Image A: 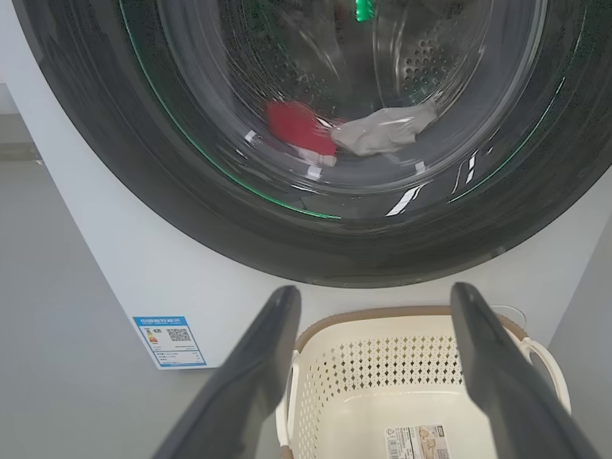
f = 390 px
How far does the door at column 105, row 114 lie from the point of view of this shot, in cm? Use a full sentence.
In this image, the depth of the door at column 105, row 114 is roughly 33.6 cm.
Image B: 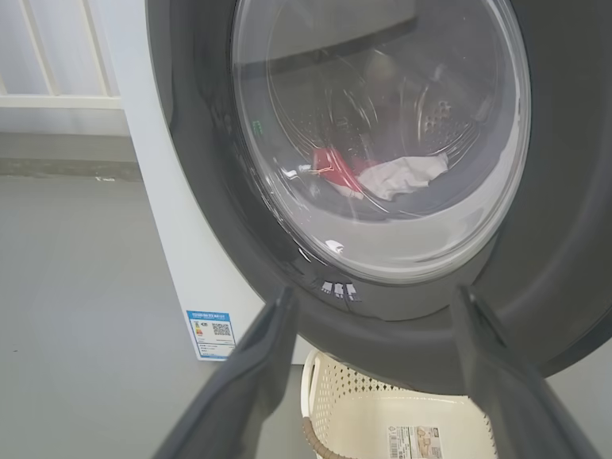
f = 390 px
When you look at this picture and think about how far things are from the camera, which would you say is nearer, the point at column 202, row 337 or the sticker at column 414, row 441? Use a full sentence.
Of the point at column 202, row 337 and the sticker at column 414, row 441, the shallower in depth is the sticker at column 414, row 441.
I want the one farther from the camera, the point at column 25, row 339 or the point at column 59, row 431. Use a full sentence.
Comparing the point at column 25, row 339 with the point at column 59, row 431, the object at greater depth is the point at column 25, row 339.
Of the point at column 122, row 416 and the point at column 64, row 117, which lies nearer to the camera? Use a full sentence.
Depth-wise, of the point at column 122, row 416 and the point at column 64, row 117, the nearer is the point at column 122, row 416.
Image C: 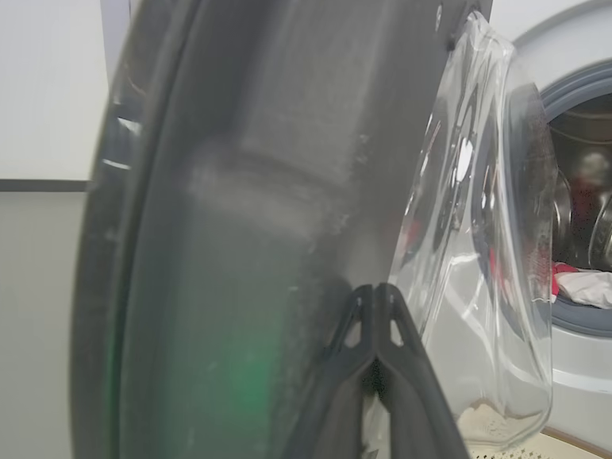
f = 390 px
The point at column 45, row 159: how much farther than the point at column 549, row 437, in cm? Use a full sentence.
The camera's distance to the point at column 45, row 159 is greater than its distance to the point at column 549, row 437 by 95.1 cm.
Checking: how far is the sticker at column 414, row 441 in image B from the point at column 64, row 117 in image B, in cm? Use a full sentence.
A string stretched from the sticker at column 414, row 441 in image B to the point at column 64, row 117 in image B would measure 145.0 cm.
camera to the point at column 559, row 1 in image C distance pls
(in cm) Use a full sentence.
The point at column 559, row 1 in image C lies at roughly 35.3 cm from the camera.
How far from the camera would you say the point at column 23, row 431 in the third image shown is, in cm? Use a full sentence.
From the lens, the point at column 23, row 431 in the third image shown is about 64.8 cm away.
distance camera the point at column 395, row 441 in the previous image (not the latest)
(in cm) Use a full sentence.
The point at column 395, row 441 in the previous image (not the latest) sits 54.5 cm from the camera.
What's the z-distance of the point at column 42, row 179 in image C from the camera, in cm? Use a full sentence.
From the lens, the point at column 42, row 179 in image C is about 148.2 cm away.
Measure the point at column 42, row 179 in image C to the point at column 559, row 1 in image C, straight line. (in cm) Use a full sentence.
The point at column 42, row 179 in image C and the point at column 559, row 1 in image C sit about 162.0 cm from each other.
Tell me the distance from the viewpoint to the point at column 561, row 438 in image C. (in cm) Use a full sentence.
The point at column 561, row 438 in image C lies at roughly 49.8 cm from the camera.
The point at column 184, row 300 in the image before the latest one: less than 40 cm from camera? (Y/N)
N
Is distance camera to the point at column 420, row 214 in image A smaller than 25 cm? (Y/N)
N
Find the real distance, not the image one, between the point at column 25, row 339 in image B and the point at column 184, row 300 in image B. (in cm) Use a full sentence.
The distance from the point at column 25, row 339 in image B to the point at column 184, row 300 in image B is 40.1 cm.
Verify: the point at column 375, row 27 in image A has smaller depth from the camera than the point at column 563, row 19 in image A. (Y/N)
N
